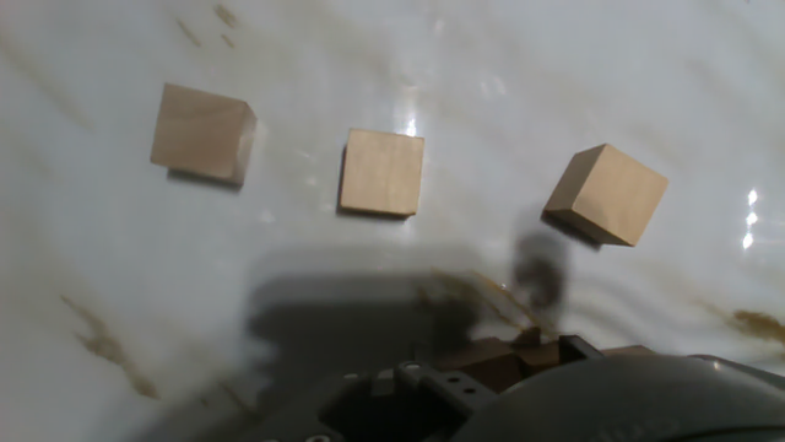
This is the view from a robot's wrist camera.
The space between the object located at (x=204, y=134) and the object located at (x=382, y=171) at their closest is 3.7 cm.
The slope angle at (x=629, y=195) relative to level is 1°.
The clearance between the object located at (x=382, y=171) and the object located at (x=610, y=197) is 5.8 cm.
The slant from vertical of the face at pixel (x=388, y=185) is 87°.
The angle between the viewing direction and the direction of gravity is 5°.
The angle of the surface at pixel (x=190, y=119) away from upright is 89°.
